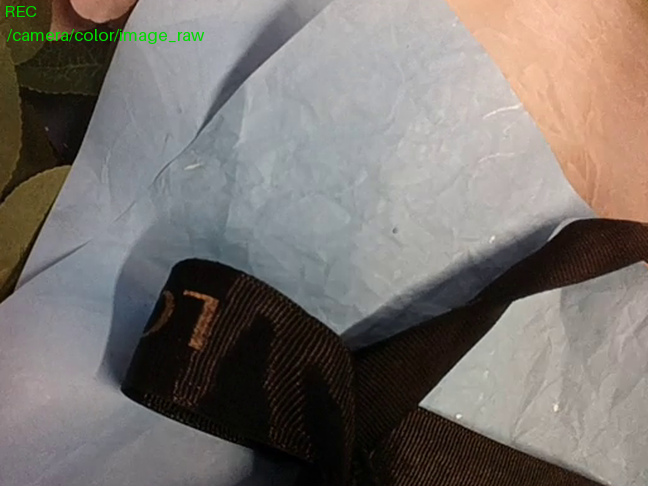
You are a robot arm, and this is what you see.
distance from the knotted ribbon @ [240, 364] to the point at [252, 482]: 0.033 meters
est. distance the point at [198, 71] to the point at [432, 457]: 0.120 meters
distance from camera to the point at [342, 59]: 0.120 meters
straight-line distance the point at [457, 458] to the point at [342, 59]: 0.117 meters
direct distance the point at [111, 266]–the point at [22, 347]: 0.030 meters
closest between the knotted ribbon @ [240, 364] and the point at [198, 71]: the knotted ribbon @ [240, 364]
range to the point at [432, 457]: 0.108 meters
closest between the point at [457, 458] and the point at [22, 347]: the point at [22, 347]
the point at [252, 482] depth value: 0.095 meters
